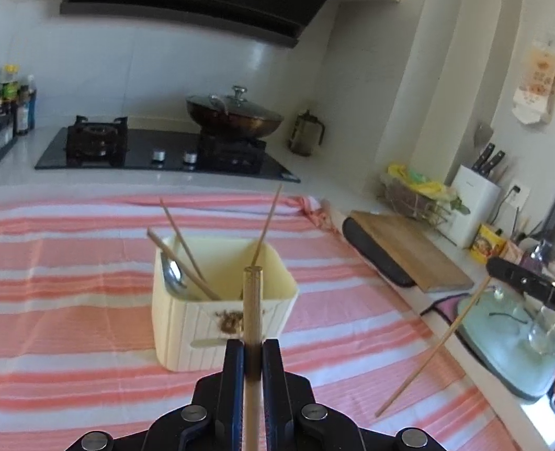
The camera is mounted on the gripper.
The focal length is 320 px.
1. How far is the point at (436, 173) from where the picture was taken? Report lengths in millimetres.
1032mm
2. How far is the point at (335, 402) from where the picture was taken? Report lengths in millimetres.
385mm
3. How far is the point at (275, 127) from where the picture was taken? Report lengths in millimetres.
1005mm
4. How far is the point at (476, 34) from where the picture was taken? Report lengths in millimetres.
826mm
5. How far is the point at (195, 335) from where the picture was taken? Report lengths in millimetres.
334mm
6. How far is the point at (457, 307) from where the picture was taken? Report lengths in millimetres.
576mm
